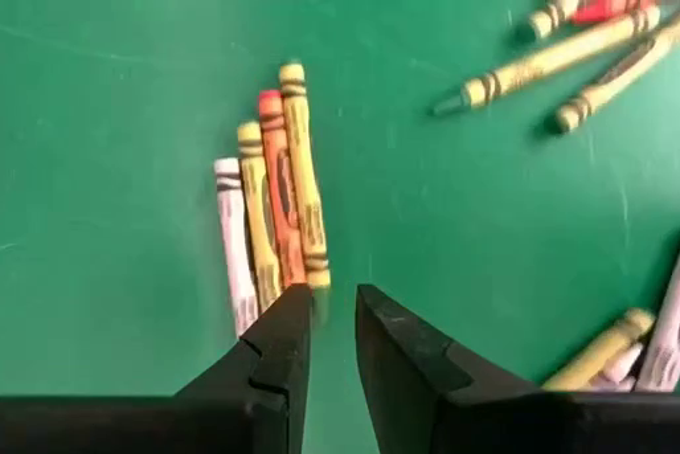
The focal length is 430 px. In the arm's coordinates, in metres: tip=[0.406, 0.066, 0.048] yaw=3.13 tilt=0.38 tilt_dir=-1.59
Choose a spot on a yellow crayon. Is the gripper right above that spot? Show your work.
Yellow crayon: pixel (253, 164)
Where the gripper would land: (328, 289)
Offset right in the picture ≈ -0.027 m
Offset up in the picture ≈ 0.044 m
Picture right, in the arm's axes = (cos(yaw), sin(yaw)) = (cos(3.13), sin(3.13)) = (-1.000, 0.012)
Picture up, in the arm's axes = (-sin(yaw), cos(yaw)) = (-0.012, -1.000)
Move = offset right · picture right + offset up · picture up = -0.027 · (-1.000, 0.012) + 0.044 · (-0.012, -1.000) = (0.026, -0.044) m
New position = tip + move = (0.406, 0.066) + (0.026, -0.044) = (0.432, 0.022) m
Distance to move = √(0.026² + (-0.044)²) = 0.051 m
Lined up (within 0.02 m)? 0.051 ≥ 0.02, so no
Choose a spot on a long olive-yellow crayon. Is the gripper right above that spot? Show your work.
Long olive-yellow crayon: pixel (294, 86)
Where the gripper would land: (328, 289)
Offset right in the picture ≈ -0.013 m
Offset up in the picture ≈ 0.071 m
Picture right, in the arm's axes = (cos(yaw), sin(yaw)) = (cos(3.13), sin(3.13)) = (-1.000, 0.012)
Picture up, in the arm's axes = (-sin(yaw), cos(yaw)) = (-0.012, -1.000)
Move = offset right · picture right + offset up · picture up = -0.013 · (-1.000, 0.012) + 0.071 · (-0.012, -1.000) = (0.012, -0.071) m
New position = tip + move = (0.406, 0.066) + (0.012, -0.071) = (0.418, -0.005) m
Distance to move = √(0.012² + (-0.071)²) = 0.072 m
Lined up (within 0.02 m)? 0.072 ≥ 0.02, so no
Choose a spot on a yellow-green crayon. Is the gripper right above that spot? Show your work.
Yellow-green crayon: pixel (635, 24)
Where the gripper would land: (328, 289)
Offset right in the picture ≈ 0.112 m
Offset up in the picture ≈ 0.096 m
Picture right, in the arm's axes = (cos(yaw), sin(yaw)) = (cos(3.13), sin(3.13)) = (-1.000, 0.012)
Picture up, in the arm's axes = (-sin(yaw), cos(yaw)) = (-0.012, -1.000)
Move = offset right · picture right + offset up · picture up = 0.112 · (-1.000, 0.012) + 0.096 · (-0.012, -1.000) = (-0.113, -0.095) m
New position = tip + move = (0.406, 0.066) + (-0.113, -0.095) = (0.293, -0.029) m
Distance to move = √((-0.113)² + (-0.095)²) = 0.148 m
Lined up (within 0.02 m)? 0.148 ≥ 0.02, so no
